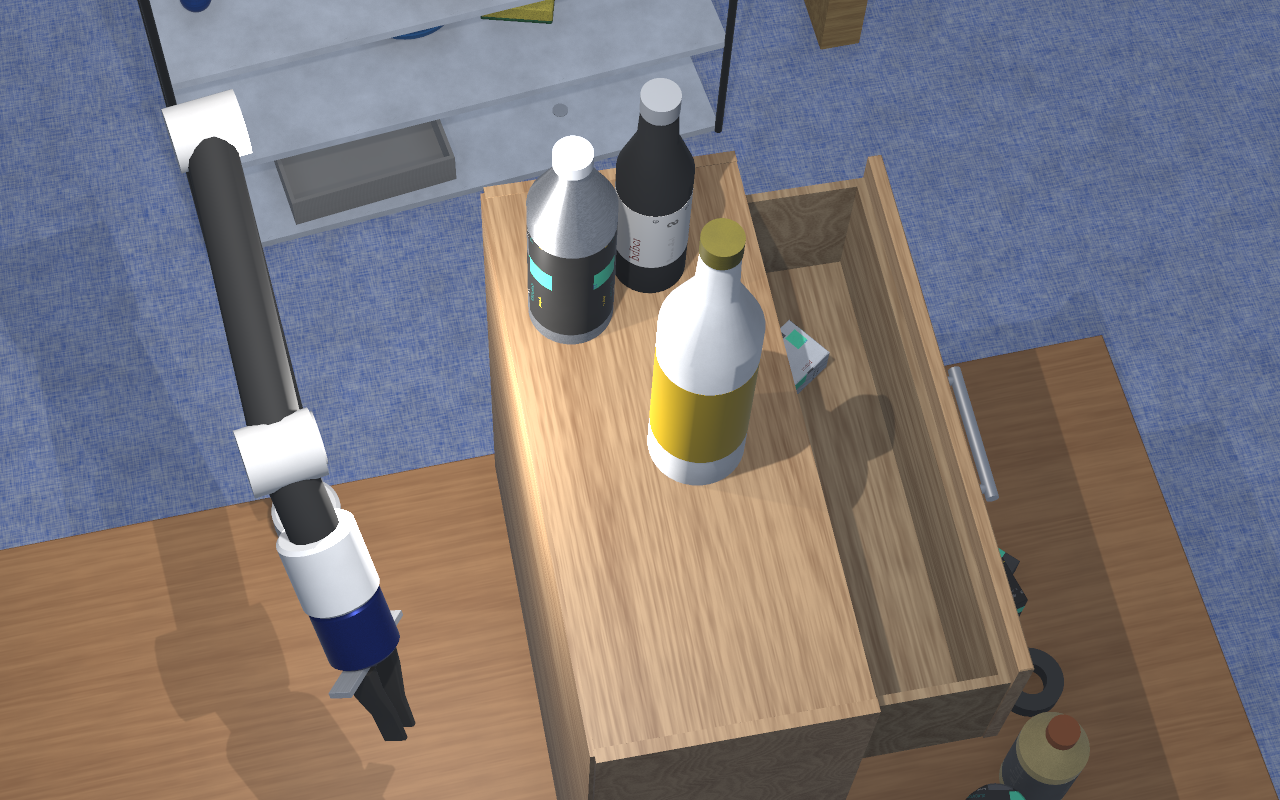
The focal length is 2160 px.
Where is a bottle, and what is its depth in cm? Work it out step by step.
Location: (1046, 757)
Endpoints: (1016, 738), (1077, 775)
Span in the image = sqrt((1077 - 1016)**2 + (775 - 738)**2) = 71 px
True span ~ 6.5 cm
Distance = focal length * true span / span in the image = 2160 * 6.5 / 71 = 197.7 cm
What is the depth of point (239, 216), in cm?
165.7
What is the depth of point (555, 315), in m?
1.68
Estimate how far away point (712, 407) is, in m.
1.55
